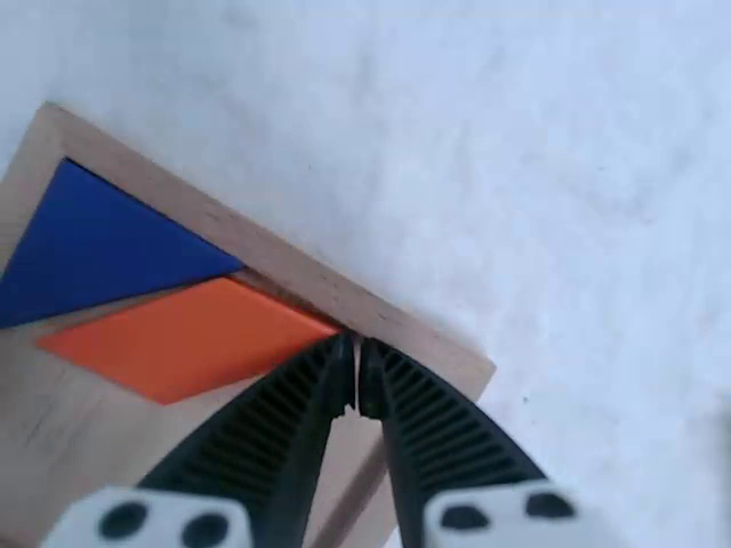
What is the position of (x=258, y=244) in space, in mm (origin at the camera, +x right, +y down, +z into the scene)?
(-29, -7, 125)

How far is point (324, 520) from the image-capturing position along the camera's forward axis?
13.6 centimetres

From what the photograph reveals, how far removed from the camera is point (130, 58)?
122 mm

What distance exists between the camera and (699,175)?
12.9 centimetres

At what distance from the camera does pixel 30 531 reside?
0.447ft

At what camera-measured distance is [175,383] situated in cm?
13.1

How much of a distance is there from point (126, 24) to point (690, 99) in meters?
0.137

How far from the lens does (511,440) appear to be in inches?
3.59

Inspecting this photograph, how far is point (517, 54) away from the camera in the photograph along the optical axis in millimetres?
124

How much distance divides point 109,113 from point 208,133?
0.93 inches

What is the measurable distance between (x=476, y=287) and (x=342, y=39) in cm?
6.8

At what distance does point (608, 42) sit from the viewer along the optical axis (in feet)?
0.409

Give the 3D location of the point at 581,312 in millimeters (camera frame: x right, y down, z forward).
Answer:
(52, 10, 132)

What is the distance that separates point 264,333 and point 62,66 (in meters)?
0.079

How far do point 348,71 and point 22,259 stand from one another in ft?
0.299

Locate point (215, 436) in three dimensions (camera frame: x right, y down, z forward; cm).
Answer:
(-2.9, 2.9, 9.2)

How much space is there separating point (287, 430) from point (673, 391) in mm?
102

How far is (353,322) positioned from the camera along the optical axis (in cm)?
12.9
